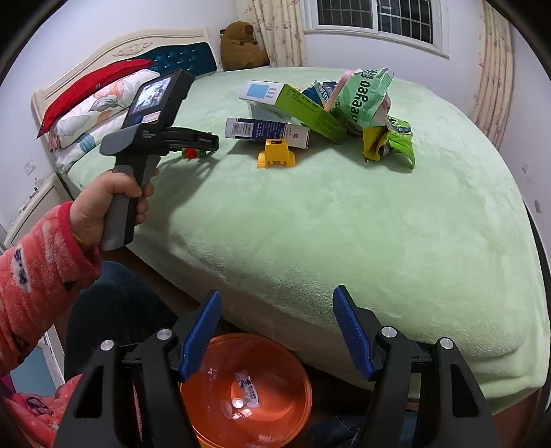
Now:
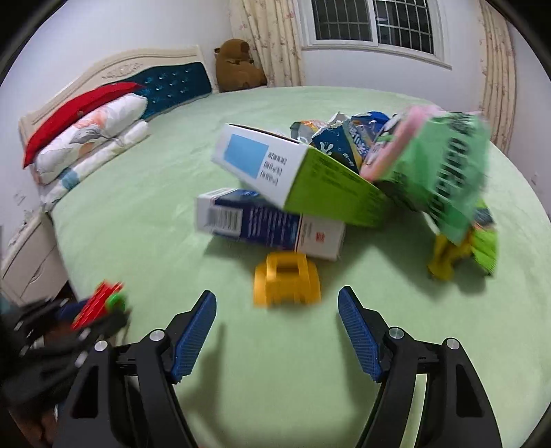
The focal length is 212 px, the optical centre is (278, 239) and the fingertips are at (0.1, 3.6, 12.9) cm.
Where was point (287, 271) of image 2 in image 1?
[276, 142]
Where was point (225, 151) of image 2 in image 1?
[247, 91]
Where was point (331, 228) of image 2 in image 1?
[301, 131]
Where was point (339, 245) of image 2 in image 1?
[306, 140]
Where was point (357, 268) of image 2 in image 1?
[319, 154]
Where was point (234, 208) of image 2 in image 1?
[249, 123]
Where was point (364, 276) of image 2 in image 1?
[322, 156]
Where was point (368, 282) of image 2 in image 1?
[323, 158]
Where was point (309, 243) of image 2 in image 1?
[289, 138]
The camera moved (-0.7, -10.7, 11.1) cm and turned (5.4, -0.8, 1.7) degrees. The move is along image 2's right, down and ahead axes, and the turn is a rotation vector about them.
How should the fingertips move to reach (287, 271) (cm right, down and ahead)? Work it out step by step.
Match in image 1: (276, 142)
Lens distortion: too large to triangulate
Estimated depth ≈ 13.1 cm
Right of the camera = (x - centre x) · depth / focal length = (287 - 278) · 13.1 / 212 = 0.6 cm
Down from the camera = (y - centre y) · depth / focal length = (271 - 239) · 13.1 / 212 = 2.0 cm
From the fingertips = (right, down, depth) - fingertips = (0.6, 2.0, 13.1) - (0.1, 3.6, 12.9) = (0.5, -1.6, 0.2) cm
Is that point where the fingertips would close? maybe
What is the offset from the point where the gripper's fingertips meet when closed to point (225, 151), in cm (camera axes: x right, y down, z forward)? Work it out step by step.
Match in image 1: (247, 91)
Lens distortion: too large to triangulate
Estimated depth ≈ 12.4 cm
Right of the camera ≈ -3.4 cm
Down from the camera ≈ -5.6 cm
From the fingertips = (right, down, depth) - fingertips = (-3.4, -5.6, 12.4) - (0.1, 3.6, 12.9) = (-3.5, -9.2, -0.5) cm
Is that point where the fingertips would close? no
